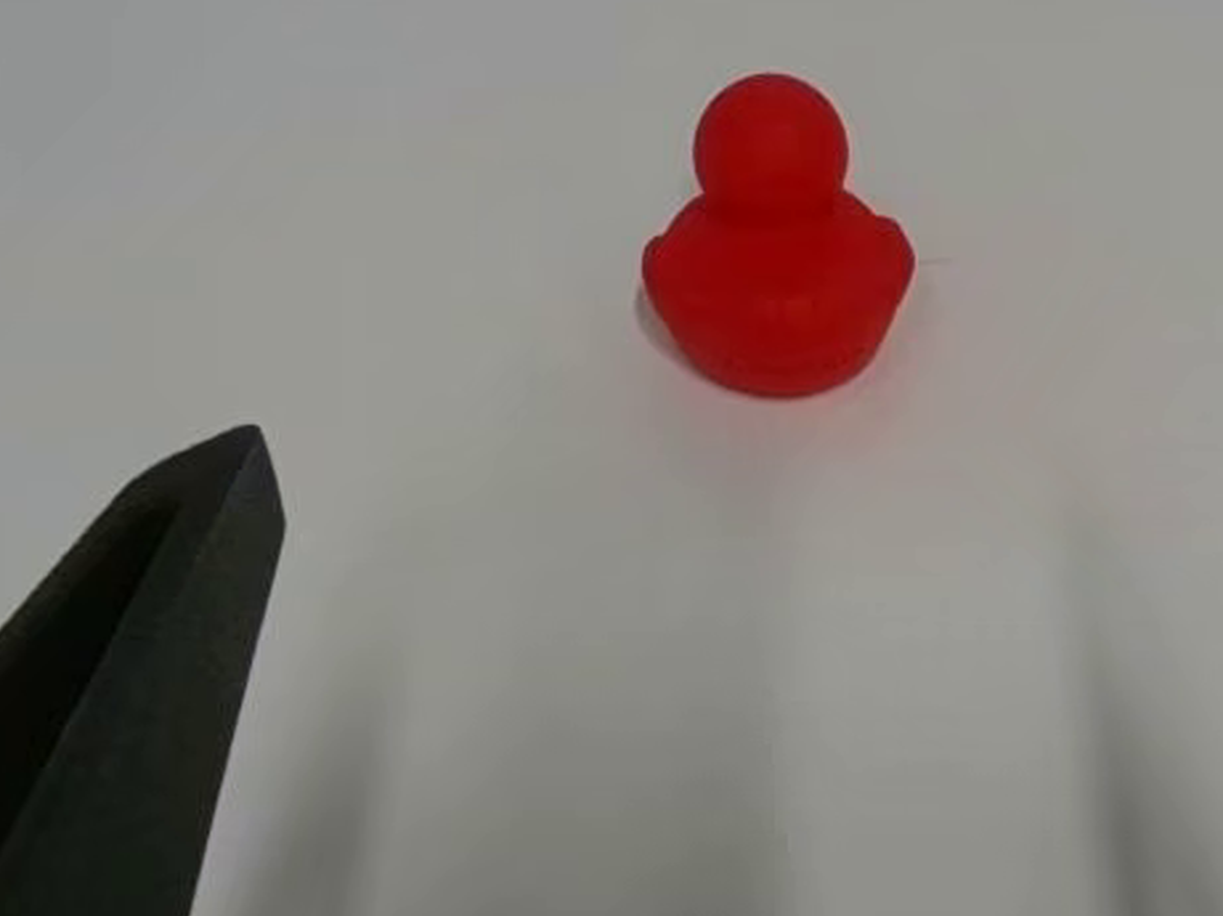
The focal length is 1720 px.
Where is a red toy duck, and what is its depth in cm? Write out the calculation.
Location: (773, 264)
Edge pixels: (728, 386), (838, 118)
Size in pixels = √((838 − 728)² + (386 − 118)²) = 290 px
Real size ≈ 4.8 cm
Depth = focal length × real size / size in pixels = 1720 × 4.8 / 290 = 28.5 cm
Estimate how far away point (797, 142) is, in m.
0.28
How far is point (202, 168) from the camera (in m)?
0.35
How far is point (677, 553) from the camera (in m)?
0.26
